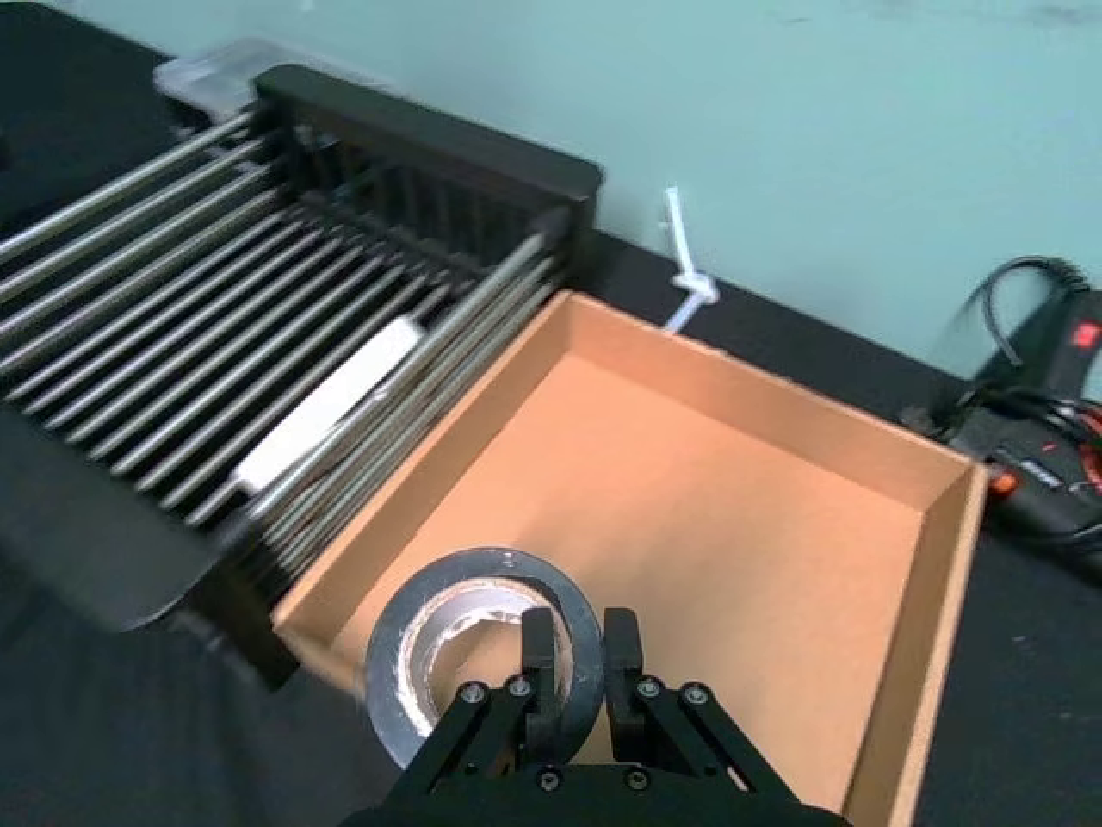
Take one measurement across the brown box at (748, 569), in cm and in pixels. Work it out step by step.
Real size: about 20.7 cm
Endpoints: (395, 475), (954, 624)
Apparent size = sqrt((954 - 395)^2 + (624 - 475)^2) = 579 px
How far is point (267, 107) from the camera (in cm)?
37.7
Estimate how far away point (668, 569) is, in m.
0.283
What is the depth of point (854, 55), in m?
0.299
